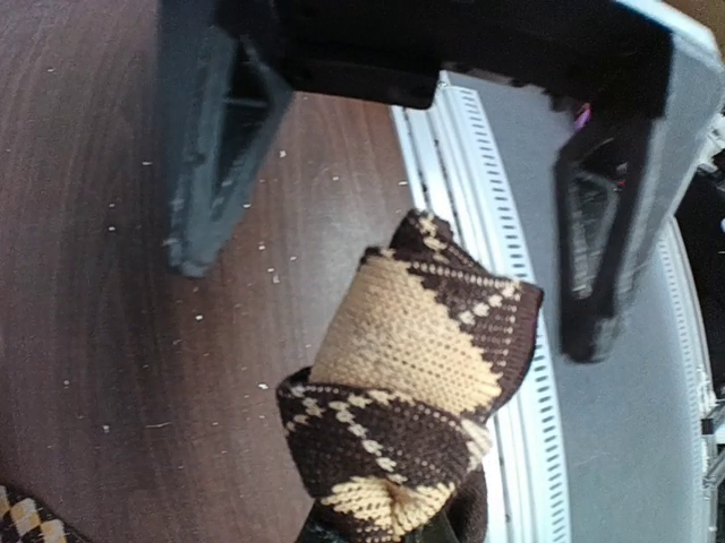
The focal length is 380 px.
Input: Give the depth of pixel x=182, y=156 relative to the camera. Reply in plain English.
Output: I'd say 70 mm.
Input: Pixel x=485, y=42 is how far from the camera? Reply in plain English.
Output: 86 mm from the camera.
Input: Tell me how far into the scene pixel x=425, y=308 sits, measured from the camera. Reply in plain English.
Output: 67 mm or so.
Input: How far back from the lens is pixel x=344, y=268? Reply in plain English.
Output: 324 mm.
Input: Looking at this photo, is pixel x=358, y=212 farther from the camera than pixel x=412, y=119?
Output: no
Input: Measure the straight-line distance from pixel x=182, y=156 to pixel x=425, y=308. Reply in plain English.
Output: I'd say 58 mm.
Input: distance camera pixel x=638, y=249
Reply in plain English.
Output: Its depth is about 67 mm.
